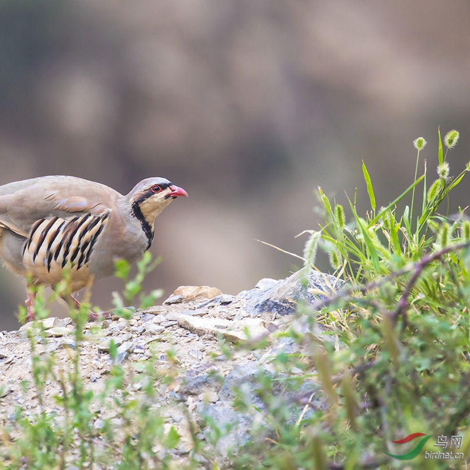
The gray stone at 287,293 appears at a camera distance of 89.0 cm.
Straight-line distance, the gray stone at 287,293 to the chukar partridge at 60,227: 30.3 cm.
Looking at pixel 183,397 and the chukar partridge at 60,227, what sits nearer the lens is pixel 183,397.
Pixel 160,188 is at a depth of 110.1 cm.
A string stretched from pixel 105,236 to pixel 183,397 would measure 33.5 cm.
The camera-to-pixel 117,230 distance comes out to 107.6 cm.
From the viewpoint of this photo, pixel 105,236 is 106.7 cm away.
